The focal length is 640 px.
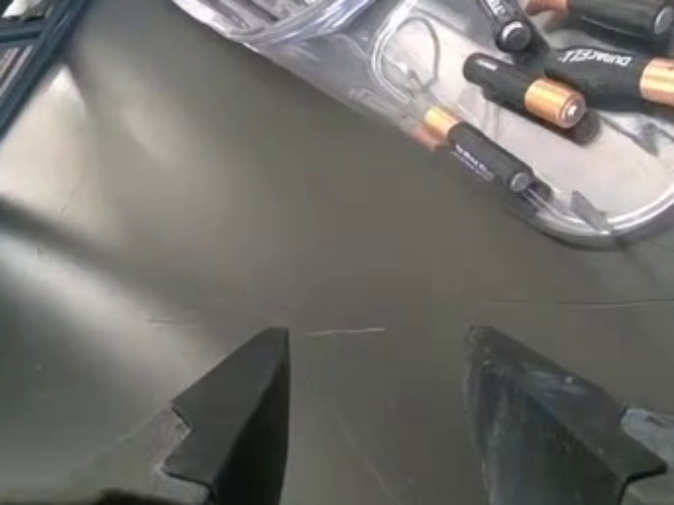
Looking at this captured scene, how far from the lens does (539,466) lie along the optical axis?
7.6cm

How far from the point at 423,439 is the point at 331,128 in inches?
5.09

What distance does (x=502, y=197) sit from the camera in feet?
0.612

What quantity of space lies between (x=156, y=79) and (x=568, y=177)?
290 mm

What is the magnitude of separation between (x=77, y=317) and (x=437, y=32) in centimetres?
23.5

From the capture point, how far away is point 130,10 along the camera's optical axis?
18.77 inches

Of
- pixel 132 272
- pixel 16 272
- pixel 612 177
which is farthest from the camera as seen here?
pixel 16 272

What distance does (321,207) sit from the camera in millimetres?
238

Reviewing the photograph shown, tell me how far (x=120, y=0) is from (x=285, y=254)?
367 mm

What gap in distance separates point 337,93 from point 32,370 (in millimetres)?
232

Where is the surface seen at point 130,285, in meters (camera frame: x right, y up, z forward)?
(-0.103, -0.017, 0.312)

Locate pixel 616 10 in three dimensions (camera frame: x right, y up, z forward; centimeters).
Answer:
(7.7, 6.7, 17.8)

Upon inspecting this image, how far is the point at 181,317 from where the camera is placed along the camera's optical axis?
271 millimetres

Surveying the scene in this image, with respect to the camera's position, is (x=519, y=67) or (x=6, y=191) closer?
(x=519, y=67)

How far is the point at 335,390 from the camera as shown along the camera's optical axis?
0.200m

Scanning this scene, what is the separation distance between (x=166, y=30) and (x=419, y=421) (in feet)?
1.083

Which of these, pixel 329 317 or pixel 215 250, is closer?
pixel 329 317

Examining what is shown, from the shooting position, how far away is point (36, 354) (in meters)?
0.352

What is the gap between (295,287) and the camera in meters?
0.230

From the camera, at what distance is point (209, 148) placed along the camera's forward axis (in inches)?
12.27

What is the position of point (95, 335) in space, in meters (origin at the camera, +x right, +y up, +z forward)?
(-0.122, -0.042, 0.316)

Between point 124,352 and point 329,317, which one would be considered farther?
point 124,352

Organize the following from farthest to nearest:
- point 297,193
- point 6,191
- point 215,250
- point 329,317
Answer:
1. point 6,191
2. point 215,250
3. point 297,193
4. point 329,317
